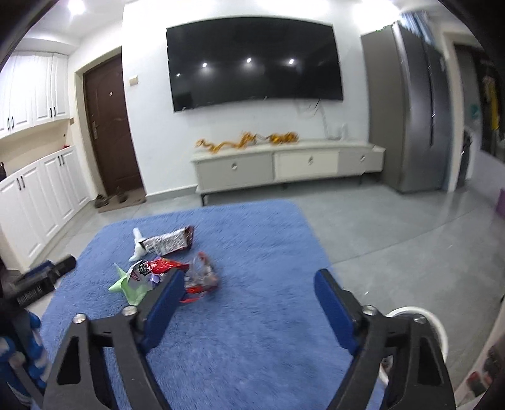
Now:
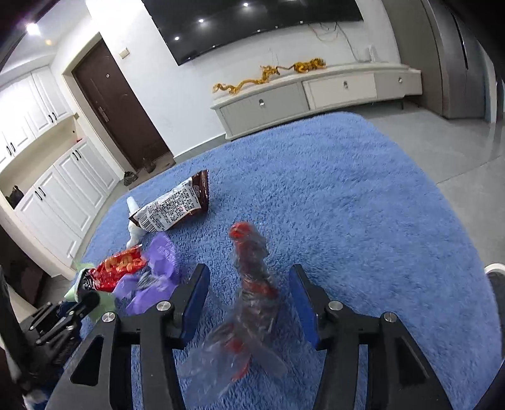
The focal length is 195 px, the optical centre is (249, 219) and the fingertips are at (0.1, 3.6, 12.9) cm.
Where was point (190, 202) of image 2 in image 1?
[182, 242]
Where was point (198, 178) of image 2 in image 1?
[187, 229]
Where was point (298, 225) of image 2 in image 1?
[237, 263]
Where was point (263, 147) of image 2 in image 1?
[227, 217]
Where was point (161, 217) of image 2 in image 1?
[162, 247]
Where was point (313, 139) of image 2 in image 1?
[258, 217]
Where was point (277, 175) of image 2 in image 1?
[232, 236]
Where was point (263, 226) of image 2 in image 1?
[220, 262]
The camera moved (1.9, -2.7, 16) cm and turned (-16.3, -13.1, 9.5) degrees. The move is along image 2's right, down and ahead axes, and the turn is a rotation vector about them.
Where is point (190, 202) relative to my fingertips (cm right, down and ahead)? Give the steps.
Match in image 1: (182, 242)
Lens distortion: too large to triangulate
Depth by eye ≈ 19.3 cm
Right of the camera ≈ -6.1 cm
Down from the camera ≈ -1.8 cm
Offset = (right, down, depth) − fingertips = (-6.1, -1.8, 19.3) − (0.1, 3.6, 12.9) = (-6.2, -5.4, 6.4) cm
Would the fingertips close on that exact spot? no
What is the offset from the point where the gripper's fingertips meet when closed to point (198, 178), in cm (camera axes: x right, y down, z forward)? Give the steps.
Match in image 1: (187, 229)
Lens distortion: small
Corrected for the turn = (187, 229) rotated by (16.3, 13.1, -9.5) degrees = (231, 180)
Disparity in x = 231 − 198 = 33 px
Pixels from centre = 231 − 249 = -18 px
Depth = (focal length × move right − pixels from centre × move ahead) ÷ disparity = (195 × 1.9 − (-18) × 16) ÷ 33 = (370.5 − (-288)) ÷ 33 = 658.5 ÷ 33 = 20.0 cm
Right of the camera ≈ -5.5 cm
Down from the camera ≈ -4.4 cm
Offset = (right, down, depth) − fingertips = (-5.5, -4.4, 20.0) − (0.1, 3.6, 12.9) = (-5.6, -8.0, 7.1) cm
Would the fingertips close on that exact spot? no
